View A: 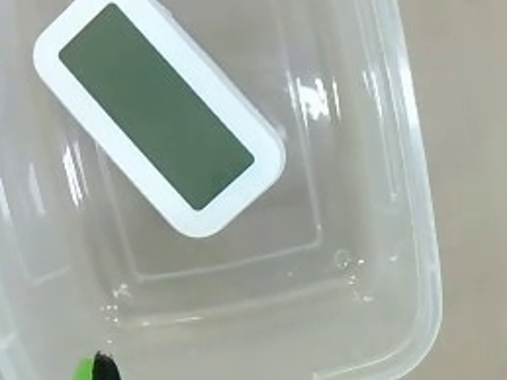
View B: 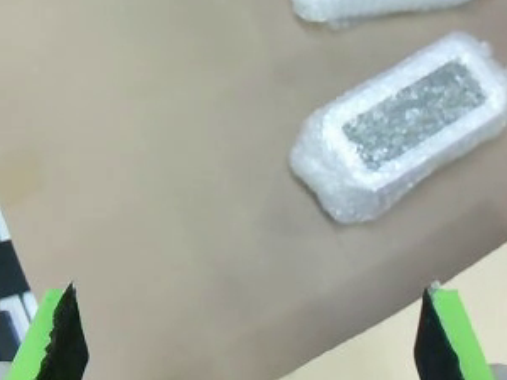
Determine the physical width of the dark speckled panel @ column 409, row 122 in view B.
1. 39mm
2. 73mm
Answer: 1
